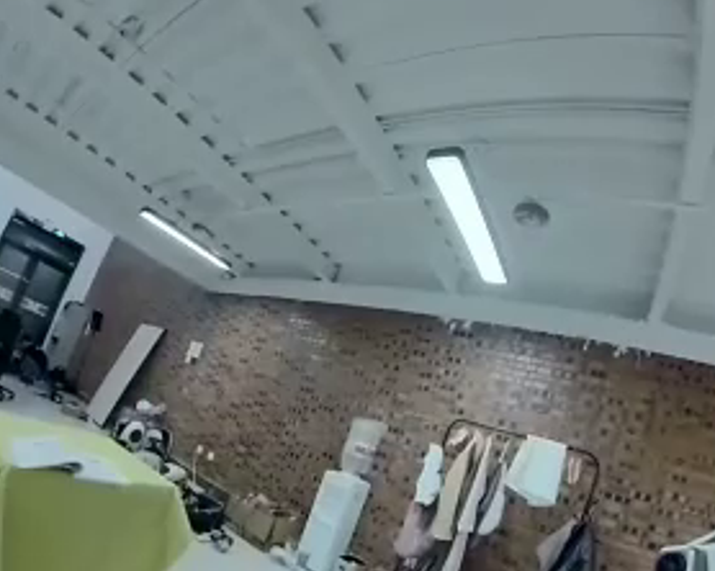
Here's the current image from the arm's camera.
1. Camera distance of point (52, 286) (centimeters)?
Point (52, 286) sits about 762.7 centimeters away.
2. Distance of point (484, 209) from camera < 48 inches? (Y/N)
N.
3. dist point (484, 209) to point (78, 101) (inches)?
Close to 135.0 inches.
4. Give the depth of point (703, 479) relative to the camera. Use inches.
It's roughly 73.9 inches from the lens.
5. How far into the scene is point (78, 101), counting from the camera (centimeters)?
It's about 302.3 centimeters away.
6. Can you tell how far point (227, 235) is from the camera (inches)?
Its depth is about 189.8 inches.
